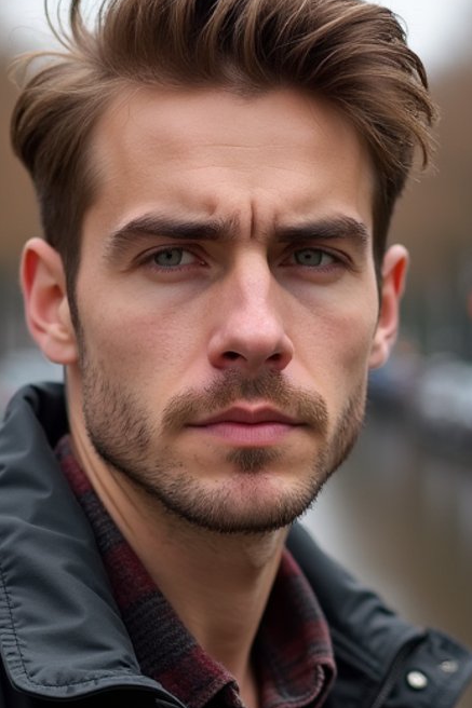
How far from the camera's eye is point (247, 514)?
2062mm

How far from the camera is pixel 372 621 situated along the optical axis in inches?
97.2

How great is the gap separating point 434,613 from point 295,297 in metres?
14.0

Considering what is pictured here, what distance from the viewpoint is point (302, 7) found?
206 cm

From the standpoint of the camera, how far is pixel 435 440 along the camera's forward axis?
172 feet

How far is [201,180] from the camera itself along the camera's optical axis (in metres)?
2.05

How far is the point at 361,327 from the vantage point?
85.8 inches

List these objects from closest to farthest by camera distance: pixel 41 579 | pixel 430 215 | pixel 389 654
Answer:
1. pixel 41 579
2. pixel 389 654
3. pixel 430 215

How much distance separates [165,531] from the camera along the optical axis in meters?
2.14

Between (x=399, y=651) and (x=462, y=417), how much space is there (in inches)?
1782

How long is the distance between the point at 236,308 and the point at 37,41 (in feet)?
1.45

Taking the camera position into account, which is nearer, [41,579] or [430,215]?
[41,579]

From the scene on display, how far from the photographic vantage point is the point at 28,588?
1.93 metres

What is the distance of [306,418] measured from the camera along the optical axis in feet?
6.87

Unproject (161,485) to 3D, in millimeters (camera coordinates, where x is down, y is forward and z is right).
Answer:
(129, 2060, -73)

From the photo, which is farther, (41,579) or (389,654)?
(389,654)

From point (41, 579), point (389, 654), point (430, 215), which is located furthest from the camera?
point (430, 215)

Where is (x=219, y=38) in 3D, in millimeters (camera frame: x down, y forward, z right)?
(-303, 2051, -16)

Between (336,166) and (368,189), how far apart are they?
8 cm

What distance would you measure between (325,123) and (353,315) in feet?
0.65

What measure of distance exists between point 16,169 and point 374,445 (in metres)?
11.9

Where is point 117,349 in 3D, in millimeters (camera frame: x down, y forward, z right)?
(-5, 2102, -119)
